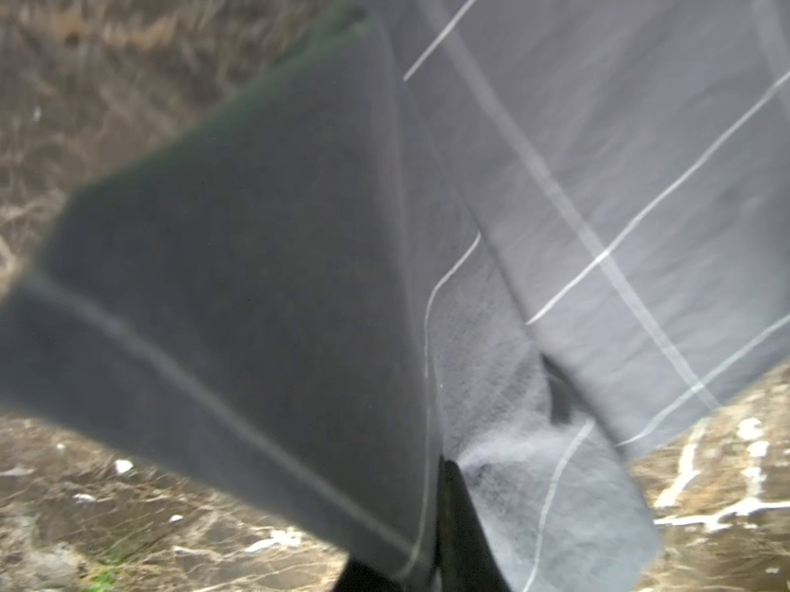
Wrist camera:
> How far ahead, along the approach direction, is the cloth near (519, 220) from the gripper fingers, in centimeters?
6.2 cm
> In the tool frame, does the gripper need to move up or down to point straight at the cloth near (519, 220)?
up
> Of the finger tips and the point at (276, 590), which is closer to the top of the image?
the finger tips
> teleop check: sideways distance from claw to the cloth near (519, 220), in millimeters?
right 34 mm
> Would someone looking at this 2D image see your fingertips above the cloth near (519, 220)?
no
